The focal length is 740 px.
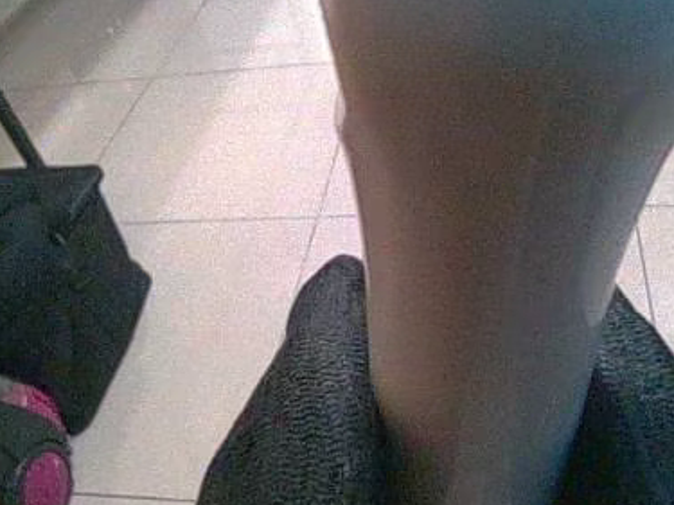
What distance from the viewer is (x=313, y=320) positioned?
7.2 centimetres

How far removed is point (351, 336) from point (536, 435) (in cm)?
1.9

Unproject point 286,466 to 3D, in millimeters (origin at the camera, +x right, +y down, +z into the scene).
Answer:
(-4, 17, 58)

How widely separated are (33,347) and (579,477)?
3.316 ft

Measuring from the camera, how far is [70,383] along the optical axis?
41.49 inches

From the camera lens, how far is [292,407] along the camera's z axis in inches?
2.49

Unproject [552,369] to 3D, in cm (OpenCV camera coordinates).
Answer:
(1.7, 0.9, 5.6)

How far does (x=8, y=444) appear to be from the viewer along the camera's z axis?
90.9cm

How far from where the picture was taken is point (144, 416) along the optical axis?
105.7 centimetres

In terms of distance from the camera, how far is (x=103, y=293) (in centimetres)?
111.2

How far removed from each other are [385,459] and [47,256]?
96.0 centimetres

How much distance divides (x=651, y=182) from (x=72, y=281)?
1017mm

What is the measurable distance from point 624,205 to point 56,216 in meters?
1.05

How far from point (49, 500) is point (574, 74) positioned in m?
1.02

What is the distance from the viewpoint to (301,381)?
65 mm

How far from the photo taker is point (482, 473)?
6.3 centimetres

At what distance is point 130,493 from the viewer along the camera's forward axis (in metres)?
0.97

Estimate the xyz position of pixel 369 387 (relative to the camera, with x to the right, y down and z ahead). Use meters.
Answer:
(0.003, 0.012, 0.066)
